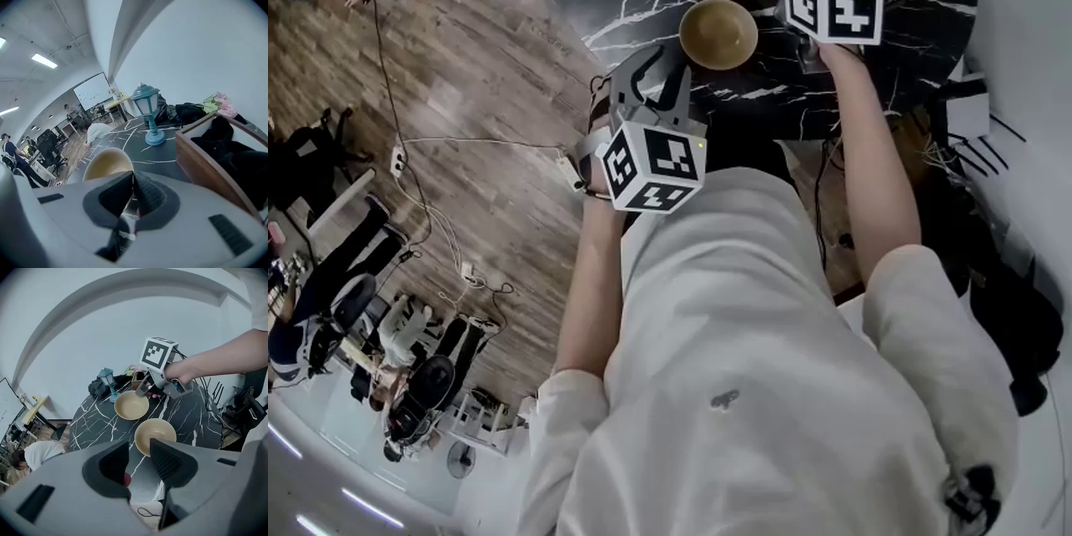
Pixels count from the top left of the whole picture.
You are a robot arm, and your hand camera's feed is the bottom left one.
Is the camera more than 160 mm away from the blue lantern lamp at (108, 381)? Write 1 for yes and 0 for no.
1
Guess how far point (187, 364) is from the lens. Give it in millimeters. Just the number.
156
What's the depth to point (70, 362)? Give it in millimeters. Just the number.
643
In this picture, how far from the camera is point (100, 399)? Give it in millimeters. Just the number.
491
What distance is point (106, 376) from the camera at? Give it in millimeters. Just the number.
337
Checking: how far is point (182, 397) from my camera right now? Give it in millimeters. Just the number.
356
